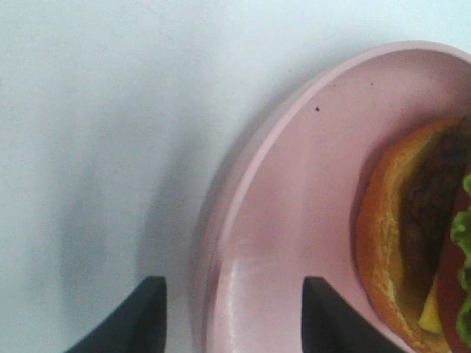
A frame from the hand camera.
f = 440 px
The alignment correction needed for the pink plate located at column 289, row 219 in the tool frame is 22mm right and 0mm up.
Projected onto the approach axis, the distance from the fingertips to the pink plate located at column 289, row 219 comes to 57mm.
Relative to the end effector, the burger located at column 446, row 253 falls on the right.
